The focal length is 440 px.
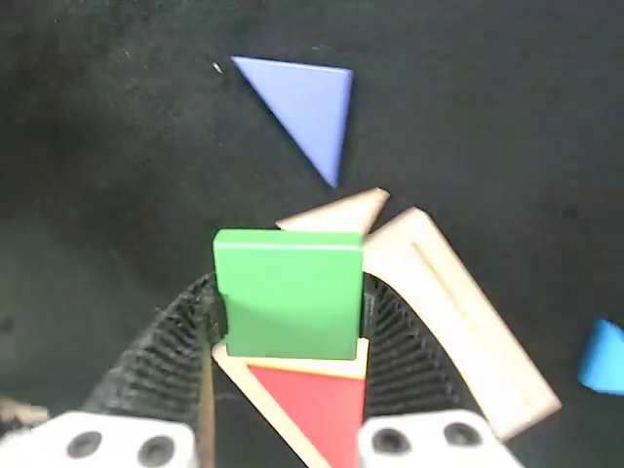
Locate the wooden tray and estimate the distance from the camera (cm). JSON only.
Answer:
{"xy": [458, 321], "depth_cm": 21.5}

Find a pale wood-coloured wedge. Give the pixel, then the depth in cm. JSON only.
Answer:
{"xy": [335, 213], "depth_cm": 20.3}

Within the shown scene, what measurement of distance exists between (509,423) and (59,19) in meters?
0.28

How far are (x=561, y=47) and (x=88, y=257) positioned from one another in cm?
22.9

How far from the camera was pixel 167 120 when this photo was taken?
0.19m

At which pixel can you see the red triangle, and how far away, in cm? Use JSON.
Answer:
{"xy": [317, 410], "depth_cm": 22.4}

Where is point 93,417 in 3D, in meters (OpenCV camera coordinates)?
(-0.037, 0.033, 0.078)

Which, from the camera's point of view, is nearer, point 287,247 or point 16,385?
point 287,247

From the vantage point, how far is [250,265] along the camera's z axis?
0.12 meters

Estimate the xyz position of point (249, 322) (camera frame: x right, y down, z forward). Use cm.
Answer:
(-1.6, 2.6, 12.2)

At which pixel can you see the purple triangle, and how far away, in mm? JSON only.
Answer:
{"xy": [306, 106], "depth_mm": 185}

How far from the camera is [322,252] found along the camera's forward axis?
11.2 centimetres

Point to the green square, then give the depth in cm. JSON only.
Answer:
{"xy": [288, 304], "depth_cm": 11.9}

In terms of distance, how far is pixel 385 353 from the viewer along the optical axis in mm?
97

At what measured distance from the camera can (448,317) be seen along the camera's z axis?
215 millimetres

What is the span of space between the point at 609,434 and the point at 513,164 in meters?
0.16

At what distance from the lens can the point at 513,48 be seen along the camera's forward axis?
188 millimetres

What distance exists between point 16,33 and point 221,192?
0.354ft

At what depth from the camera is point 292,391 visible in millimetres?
221

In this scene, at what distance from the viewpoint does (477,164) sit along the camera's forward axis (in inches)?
7.83

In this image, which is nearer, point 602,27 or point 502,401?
point 602,27
